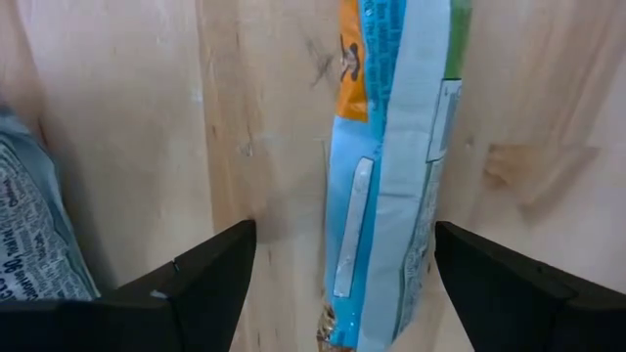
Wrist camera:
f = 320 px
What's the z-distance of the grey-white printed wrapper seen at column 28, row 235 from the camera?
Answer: Approx. 9.7 centimetres
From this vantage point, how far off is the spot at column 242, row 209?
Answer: Approx. 11.8 centimetres
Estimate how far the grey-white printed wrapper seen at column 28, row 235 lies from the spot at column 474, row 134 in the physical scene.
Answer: Approx. 15.2 centimetres
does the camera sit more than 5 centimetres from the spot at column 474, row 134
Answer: Yes
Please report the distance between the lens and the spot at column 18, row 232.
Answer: Approx. 9.5 centimetres
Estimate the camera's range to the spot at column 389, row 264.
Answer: Approx. 9.4 centimetres
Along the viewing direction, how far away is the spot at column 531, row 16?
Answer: Approx. 10.1 centimetres
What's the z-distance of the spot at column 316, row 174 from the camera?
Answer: Approx. 11.5 centimetres
